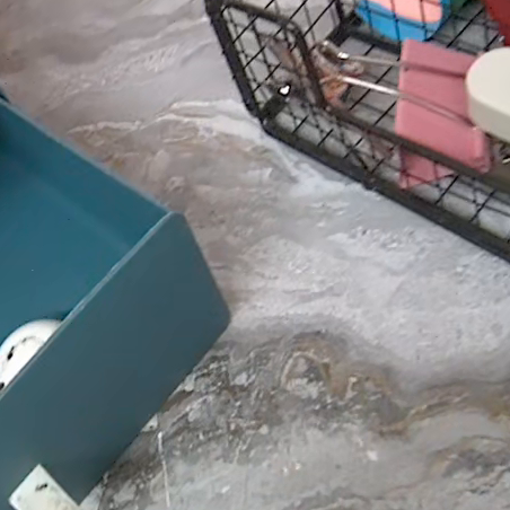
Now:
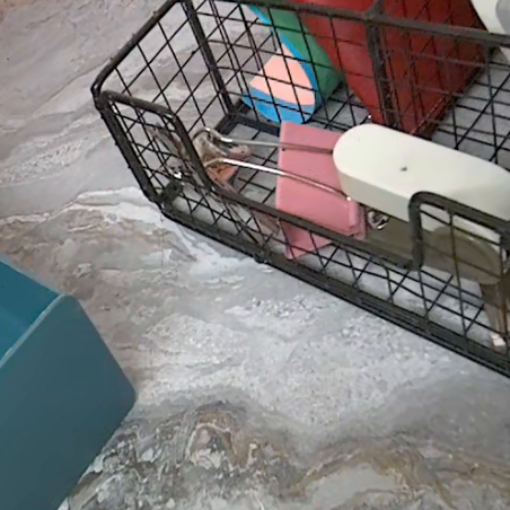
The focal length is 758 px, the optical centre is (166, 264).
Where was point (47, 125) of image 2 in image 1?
[141, 28]
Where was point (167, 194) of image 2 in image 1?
[270, 109]
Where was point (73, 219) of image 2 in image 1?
[167, 129]
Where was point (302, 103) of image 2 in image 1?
[427, 18]
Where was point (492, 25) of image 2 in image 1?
out of view
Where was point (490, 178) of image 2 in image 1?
out of view
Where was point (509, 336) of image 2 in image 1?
out of view
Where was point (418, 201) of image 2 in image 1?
out of view
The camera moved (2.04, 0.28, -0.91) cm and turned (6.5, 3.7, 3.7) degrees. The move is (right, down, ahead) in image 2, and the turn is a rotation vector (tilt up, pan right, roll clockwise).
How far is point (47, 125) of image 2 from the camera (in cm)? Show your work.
In image 1: (141, 28)
Lens distortion: small, but non-square pixels can throw off triangulation
Depth by eye ≈ 43.3 cm
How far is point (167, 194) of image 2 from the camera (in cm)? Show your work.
In image 1: (270, 109)
Lens distortion: small, but non-square pixels can throw off triangulation
Depth by eye ≈ 35.6 cm
